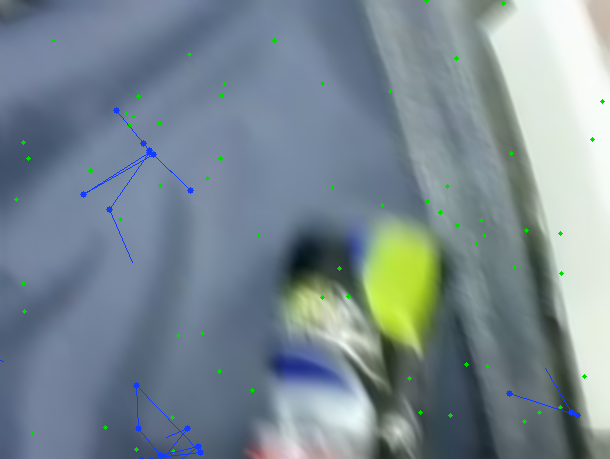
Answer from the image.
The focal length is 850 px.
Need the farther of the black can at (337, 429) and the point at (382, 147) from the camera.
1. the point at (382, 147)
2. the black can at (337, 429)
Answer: 1.
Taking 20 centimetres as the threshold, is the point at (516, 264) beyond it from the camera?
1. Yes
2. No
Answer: 1.
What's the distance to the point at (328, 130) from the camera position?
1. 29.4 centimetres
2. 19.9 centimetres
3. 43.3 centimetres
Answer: 1.
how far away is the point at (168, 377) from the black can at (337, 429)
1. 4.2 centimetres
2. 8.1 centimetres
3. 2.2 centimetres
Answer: 2.
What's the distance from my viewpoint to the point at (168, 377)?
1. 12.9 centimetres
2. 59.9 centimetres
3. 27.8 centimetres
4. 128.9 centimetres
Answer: 3.
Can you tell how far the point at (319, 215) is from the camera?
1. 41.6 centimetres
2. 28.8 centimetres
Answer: 2.
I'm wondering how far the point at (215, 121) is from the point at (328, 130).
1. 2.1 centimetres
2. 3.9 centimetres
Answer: 2.
